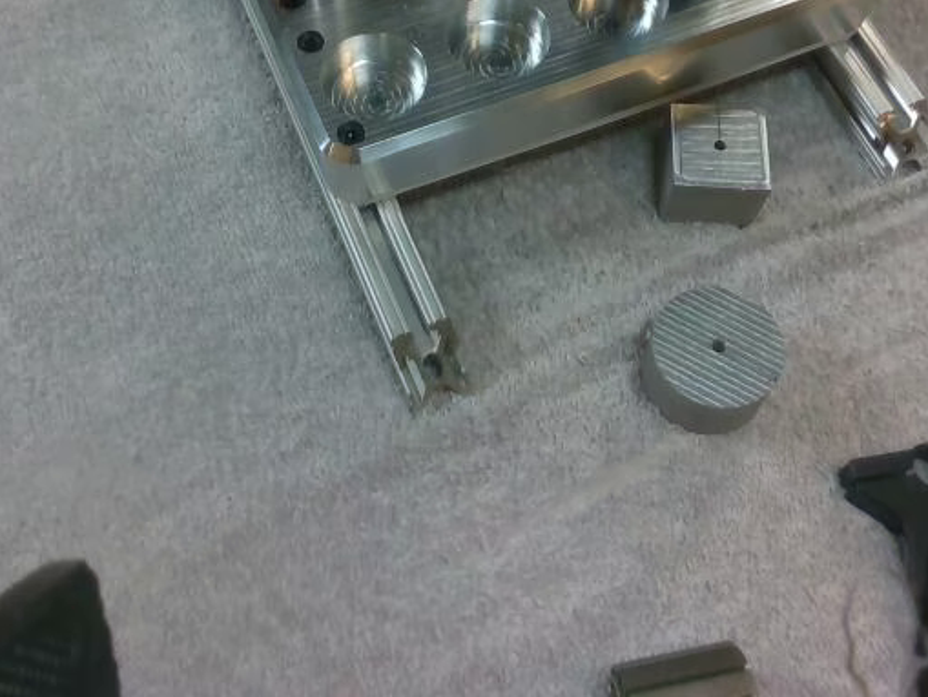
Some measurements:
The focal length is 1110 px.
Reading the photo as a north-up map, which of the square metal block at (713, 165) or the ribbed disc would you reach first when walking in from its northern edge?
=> the square metal block
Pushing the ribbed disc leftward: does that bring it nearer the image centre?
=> yes
